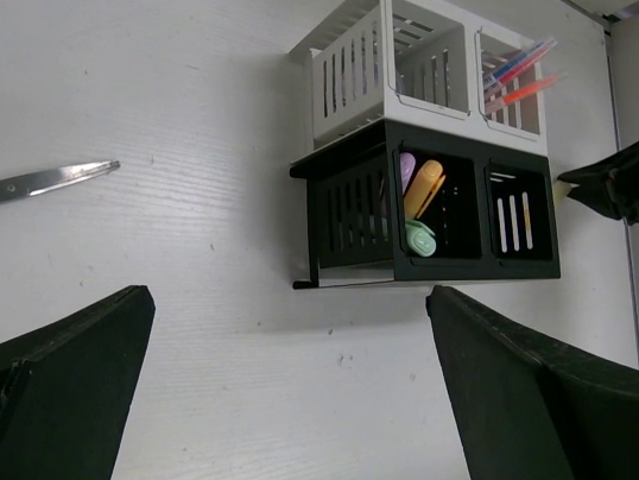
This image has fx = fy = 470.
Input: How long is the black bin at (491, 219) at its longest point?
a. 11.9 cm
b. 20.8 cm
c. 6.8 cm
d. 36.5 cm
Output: b
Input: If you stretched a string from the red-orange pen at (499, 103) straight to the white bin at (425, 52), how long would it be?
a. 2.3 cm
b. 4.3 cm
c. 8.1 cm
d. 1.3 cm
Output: c
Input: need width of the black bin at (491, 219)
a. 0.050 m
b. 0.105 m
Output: b
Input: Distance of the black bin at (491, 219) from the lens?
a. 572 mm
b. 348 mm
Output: b
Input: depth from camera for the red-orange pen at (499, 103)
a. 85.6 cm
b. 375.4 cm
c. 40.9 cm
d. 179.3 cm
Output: c
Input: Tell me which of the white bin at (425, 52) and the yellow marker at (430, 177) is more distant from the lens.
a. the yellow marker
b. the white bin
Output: b
